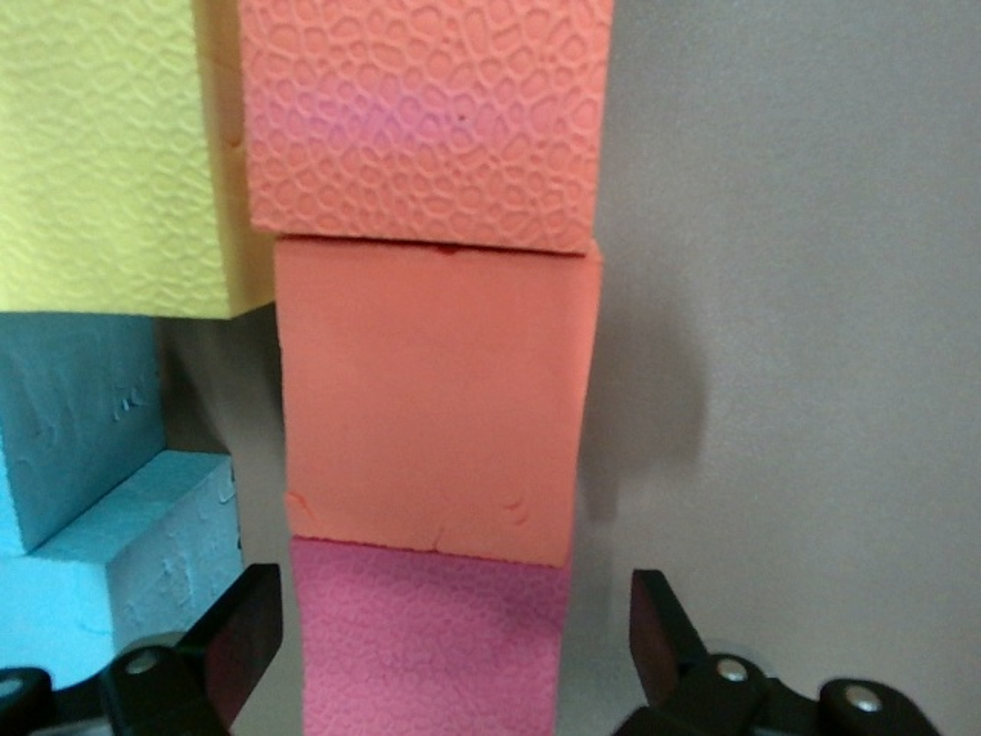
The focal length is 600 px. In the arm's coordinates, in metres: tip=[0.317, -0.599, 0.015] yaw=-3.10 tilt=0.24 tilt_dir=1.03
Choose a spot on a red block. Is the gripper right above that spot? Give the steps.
Red block: at (437, 644)
Where the gripper would land: (458, 599)
Error right in the picture ≈ 0.003 m
Error up in the picture ≈ 0.016 m (measured parallel to the ground, though from here the point appears below the landing spot)
Picture right, in the arm's axes = (cos(yaw), sin(yaw)) = (cos(-3.10), sin(-3.10)) = (-0.999, -0.042)
Picture up, in the arm's axes = (-sin(yaw), cos(yaw)) = (0.042, -0.999)
Move = error right * picture right + error up * picture up = 0.003 * (-0.999, -0.042) + 0.016 * (0.042, -0.999) = (-0.002, -0.016) m
New position = tip + move = (0.317, -0.599) + (-0.002, -0.016) = (0.315, -0.615) m
Distance to move = sqrt((-0.002)^2 + (-0.016)^2) = 0.016 m
Lined up (within 0.02 m)? 0.016 < 0.02, so yes
